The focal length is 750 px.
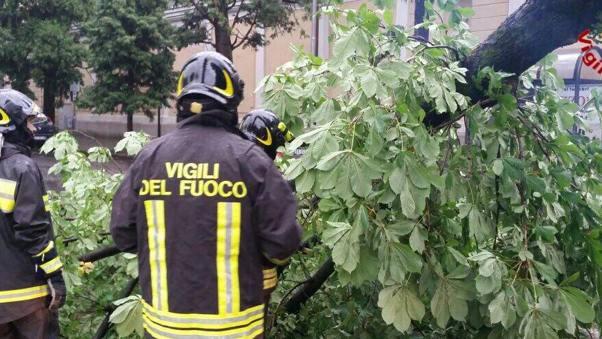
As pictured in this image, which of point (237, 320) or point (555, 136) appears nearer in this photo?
point (237, 320)

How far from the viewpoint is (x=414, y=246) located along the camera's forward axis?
3879mm

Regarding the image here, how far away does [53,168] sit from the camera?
618 cm

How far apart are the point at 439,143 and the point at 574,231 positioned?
91cm

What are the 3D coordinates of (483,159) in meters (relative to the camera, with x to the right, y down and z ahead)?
(1.07, -0.06, 4.45)

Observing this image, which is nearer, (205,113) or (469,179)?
(205,113)

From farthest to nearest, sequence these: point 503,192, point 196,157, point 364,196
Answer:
point 503,192 > point 364,196 > point 196,157

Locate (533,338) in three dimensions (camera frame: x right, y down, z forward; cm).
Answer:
(118, 86, 384)

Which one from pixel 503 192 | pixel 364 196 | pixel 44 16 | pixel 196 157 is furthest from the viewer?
pixel 44 16

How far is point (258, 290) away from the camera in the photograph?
3.09 meters

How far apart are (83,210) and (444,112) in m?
2.73

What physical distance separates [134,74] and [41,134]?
425cm

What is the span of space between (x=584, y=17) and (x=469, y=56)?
2.22ft

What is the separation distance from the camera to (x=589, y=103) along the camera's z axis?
16.2 ft

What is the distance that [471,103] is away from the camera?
4.66m

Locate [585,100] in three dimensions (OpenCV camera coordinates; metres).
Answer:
(1.93, -0.47, 5.23)

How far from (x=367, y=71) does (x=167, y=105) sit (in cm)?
2381

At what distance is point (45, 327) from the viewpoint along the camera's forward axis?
12.7 ft

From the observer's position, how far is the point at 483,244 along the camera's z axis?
4444 mm

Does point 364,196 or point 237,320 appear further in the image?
point 364,196

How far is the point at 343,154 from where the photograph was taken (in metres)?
3.65

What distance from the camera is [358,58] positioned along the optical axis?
13.3 ft

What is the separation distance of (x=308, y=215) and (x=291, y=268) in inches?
23.2
